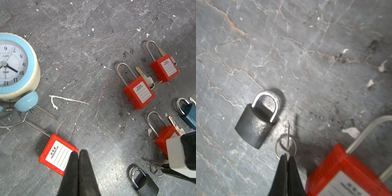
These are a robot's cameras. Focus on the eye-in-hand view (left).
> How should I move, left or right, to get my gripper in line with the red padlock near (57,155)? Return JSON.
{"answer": "left"}
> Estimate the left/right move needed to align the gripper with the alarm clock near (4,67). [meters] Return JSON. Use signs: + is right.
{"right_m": -0.096}
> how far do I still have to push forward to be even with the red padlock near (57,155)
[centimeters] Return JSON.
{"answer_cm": 6.7}
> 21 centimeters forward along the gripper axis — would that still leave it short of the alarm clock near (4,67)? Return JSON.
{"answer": false}
